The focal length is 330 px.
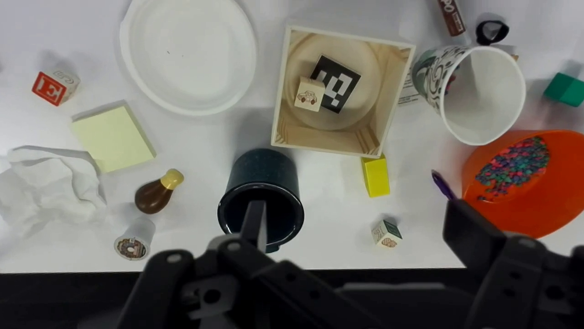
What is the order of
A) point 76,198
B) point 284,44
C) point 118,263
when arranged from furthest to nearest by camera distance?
1. point 118,263
2. point 76,198
3. point 284,44

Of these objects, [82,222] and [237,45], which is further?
[82,222]

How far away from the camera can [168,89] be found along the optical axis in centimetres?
40.8

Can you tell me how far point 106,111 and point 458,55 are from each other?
40.2 centimetres

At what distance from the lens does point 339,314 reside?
76 millimetres

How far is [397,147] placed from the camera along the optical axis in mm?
465

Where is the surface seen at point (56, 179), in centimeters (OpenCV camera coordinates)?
(-32.8, 1.7, 46.1)

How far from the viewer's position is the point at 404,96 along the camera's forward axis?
1.392 feet

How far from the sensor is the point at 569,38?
1.275 ft

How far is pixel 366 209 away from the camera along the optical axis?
0.52m

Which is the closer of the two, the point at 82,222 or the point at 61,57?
the point at 61,57

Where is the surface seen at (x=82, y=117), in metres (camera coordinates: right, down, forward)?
(-0.268, -0.062, 0.423)

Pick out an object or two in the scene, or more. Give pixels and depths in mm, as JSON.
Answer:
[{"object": "car-printed cube", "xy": [310, 94], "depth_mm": 382}, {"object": "box", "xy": [315, 134], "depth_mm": 423}]

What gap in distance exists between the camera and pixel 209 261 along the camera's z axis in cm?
11.5

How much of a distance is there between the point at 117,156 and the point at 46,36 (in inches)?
6.13

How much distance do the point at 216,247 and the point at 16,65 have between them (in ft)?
1.41

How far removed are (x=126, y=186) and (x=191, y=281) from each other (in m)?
0.43

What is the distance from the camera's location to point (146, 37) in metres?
0.38
